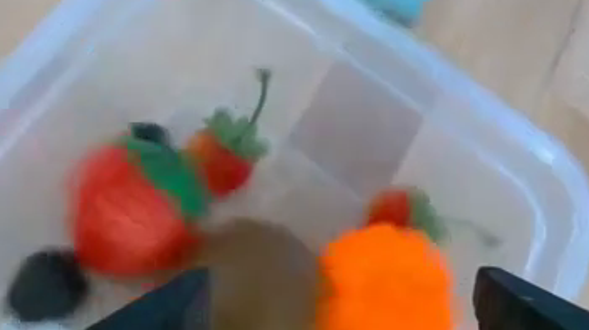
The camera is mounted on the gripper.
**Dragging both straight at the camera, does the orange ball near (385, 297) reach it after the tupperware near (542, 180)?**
no

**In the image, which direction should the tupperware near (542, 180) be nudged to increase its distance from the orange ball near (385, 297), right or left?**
right

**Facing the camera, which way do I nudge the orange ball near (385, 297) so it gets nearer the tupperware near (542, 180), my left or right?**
left

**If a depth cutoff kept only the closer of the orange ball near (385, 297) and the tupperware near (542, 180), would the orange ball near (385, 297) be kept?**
yes

